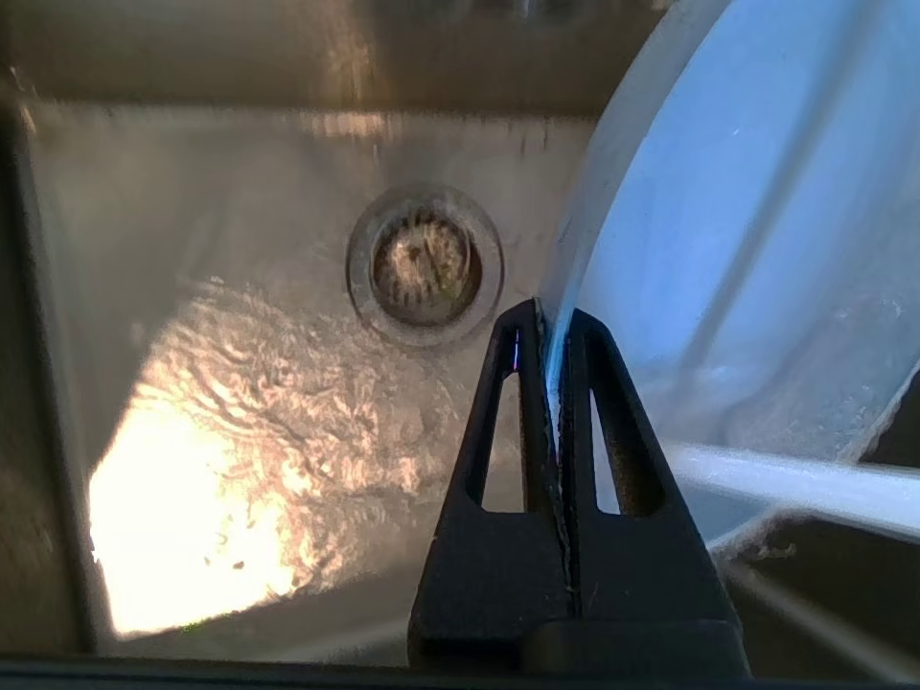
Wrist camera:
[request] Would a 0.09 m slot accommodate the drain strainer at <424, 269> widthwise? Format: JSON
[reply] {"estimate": false}
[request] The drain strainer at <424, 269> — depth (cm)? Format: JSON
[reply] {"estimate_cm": 45.8}
